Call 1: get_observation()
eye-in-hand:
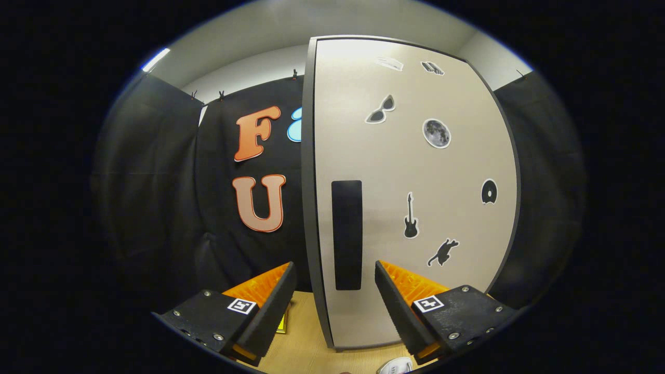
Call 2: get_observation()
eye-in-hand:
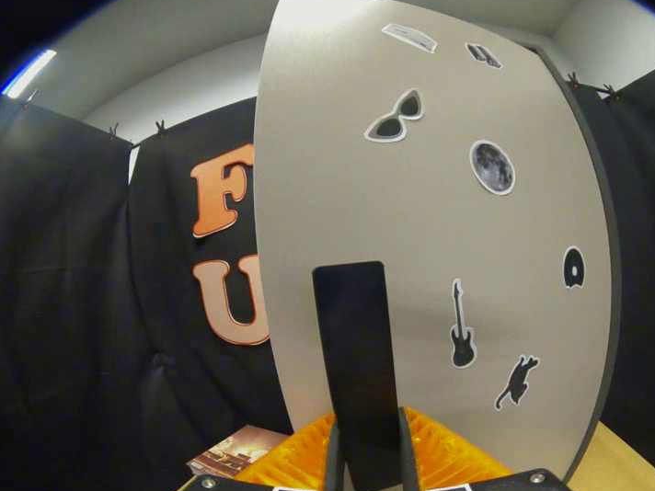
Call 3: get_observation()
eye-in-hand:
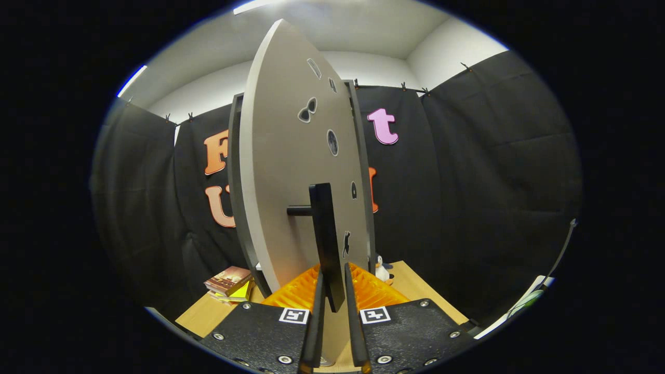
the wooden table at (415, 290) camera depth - 613 mm.
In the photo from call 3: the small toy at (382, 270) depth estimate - 669 mm.
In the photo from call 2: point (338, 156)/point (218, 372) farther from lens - Point (218, 372).
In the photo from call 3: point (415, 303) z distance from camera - 63 mm.
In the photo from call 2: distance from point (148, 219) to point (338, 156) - 1107 mm.
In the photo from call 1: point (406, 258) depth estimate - 196 mm.
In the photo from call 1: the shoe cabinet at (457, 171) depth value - 188 mm.
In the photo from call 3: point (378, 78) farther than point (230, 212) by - 150 mm.
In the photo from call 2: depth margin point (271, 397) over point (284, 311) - 693 mm.
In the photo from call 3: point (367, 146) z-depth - 945 mm.
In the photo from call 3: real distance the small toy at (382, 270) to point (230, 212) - 930 mm.
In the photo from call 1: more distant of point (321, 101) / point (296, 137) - Point (296, 137).
